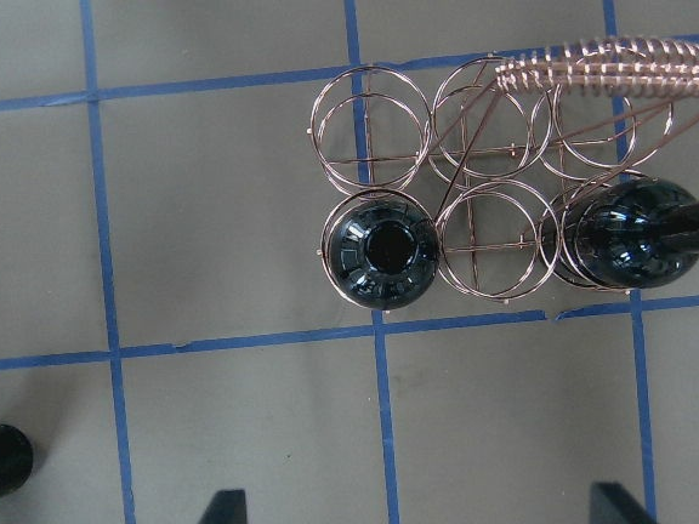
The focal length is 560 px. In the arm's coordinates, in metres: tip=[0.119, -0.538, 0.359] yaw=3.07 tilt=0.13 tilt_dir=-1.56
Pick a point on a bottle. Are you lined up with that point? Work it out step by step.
Bottle: at (635, 235)
Spot straight below the gripper: (392, 369)
Offset right in the image ≈ 0.146 m
Offset up in the image ≈ 0.098 m
Image right, in the arm's axes = (cos(yaw), sin(yaw)) = (cos(3.07), sin(3.07)) = (-0.997, 0.072)
Image up, in the arm's axes = (-sin(yaw), cos(yaw)) = (-0.072, -0.997)
Move = offset right · image right + offset up · image up = 0.146 · (-0.997, 0.072) + 0.098 · (-0.072, -0.997) = (-0.153, -0.087) m
Goal = tip + move = (0.119, -0.538) + (-0.153, -0.087) = (-0.034, -0.625) m
Distance to move = √((-0.153)² + (-0.087)²) = 0.176 m
Lined up (within 0.02 m)? 0.176 ≥ 0.02, so no
